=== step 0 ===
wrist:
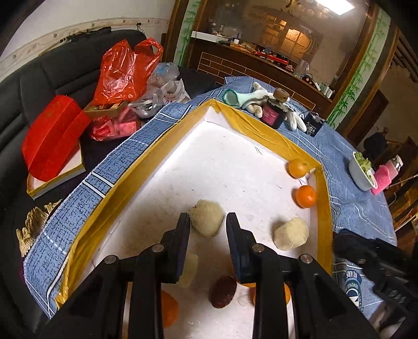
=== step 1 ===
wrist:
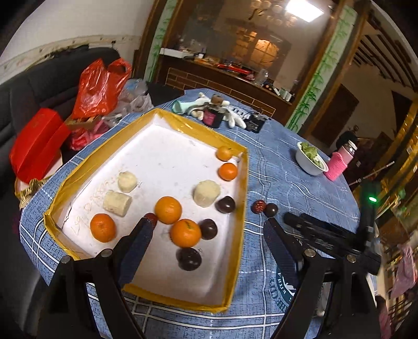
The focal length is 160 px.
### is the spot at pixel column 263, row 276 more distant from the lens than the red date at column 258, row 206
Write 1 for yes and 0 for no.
0

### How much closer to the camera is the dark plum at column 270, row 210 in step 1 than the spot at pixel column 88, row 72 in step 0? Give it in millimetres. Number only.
298

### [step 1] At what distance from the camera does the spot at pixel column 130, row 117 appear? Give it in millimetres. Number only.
337

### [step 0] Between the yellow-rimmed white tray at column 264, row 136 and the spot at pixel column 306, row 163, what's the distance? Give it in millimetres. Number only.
94

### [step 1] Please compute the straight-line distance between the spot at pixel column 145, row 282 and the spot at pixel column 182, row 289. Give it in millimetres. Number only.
43

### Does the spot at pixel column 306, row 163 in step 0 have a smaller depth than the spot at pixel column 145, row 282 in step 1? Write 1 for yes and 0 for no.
0

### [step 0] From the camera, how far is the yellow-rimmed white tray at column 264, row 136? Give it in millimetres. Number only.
252

